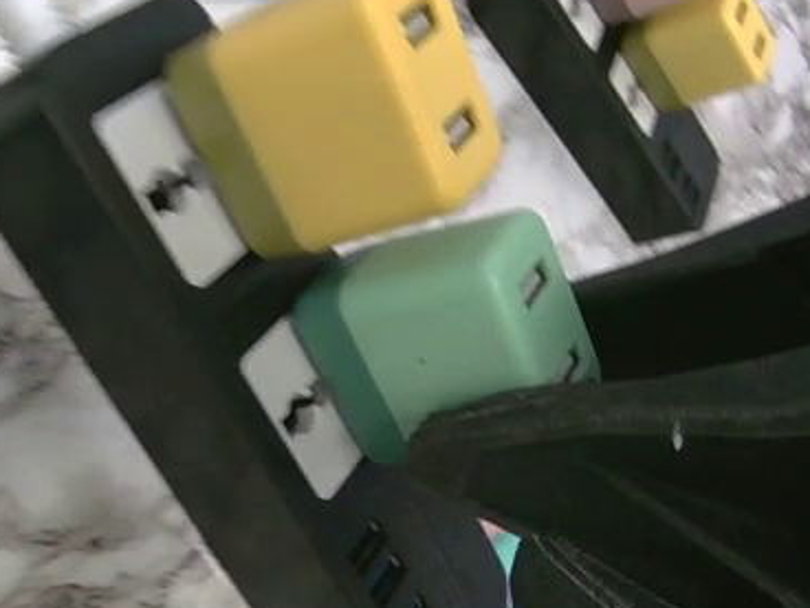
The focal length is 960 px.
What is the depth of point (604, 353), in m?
0.19
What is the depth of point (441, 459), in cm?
17.5
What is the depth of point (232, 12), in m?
0.30
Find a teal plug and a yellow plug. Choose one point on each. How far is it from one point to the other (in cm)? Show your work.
Teal plug: pixel (439, 322), depth ≈ 16.7 cm
Yellow plug: pixel (335, 109), depth ≈ 15.3 cm
Offset across the image ≈ 3.8 cm
Depth offset = 16.7 − 15.3 = 1.4 cm
Distance = √(offset across the image² + depth offset²) = √(3.8² + 1.4²) = 4.0 cm
